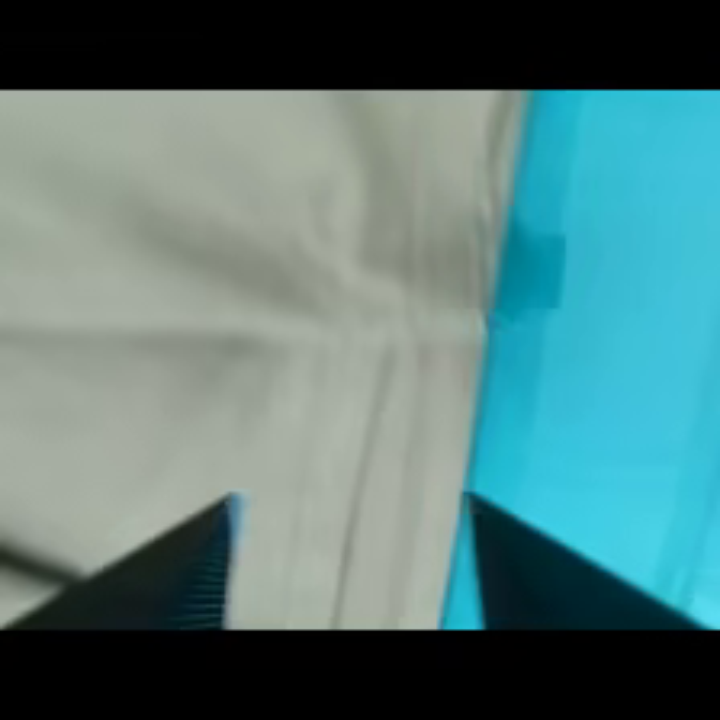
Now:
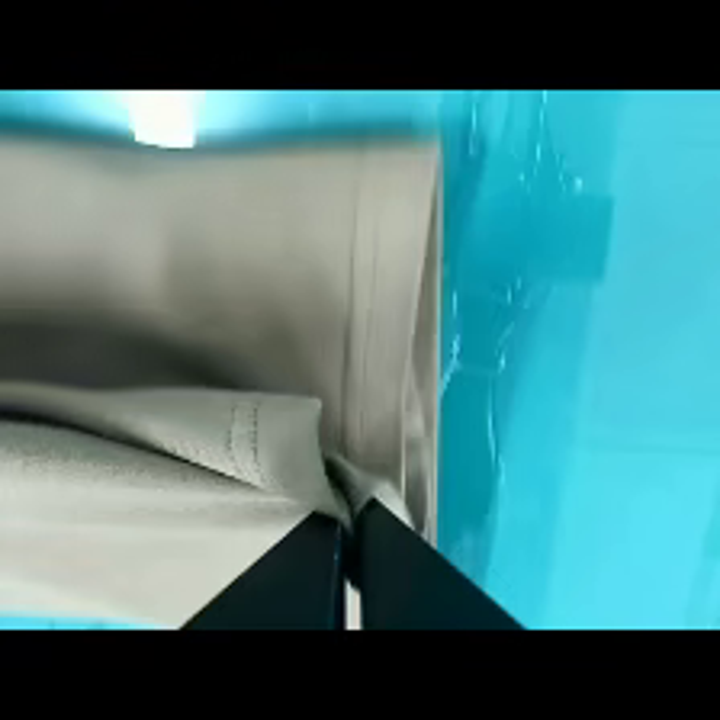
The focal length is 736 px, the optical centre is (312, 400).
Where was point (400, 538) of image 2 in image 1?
on the gripper
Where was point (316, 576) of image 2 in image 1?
on the gripper
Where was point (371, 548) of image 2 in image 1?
on the gripper
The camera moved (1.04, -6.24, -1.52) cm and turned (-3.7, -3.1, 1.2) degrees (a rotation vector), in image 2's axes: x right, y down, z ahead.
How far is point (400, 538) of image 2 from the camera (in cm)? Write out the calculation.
In image 1: it moves with the camera, so can't triangulate
Estimated depth ~ 14.0 cm
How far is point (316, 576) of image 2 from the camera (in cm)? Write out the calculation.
In image 1: it moves with the camera, so can't triangulate
Estimated depth ~ 12.2 cm
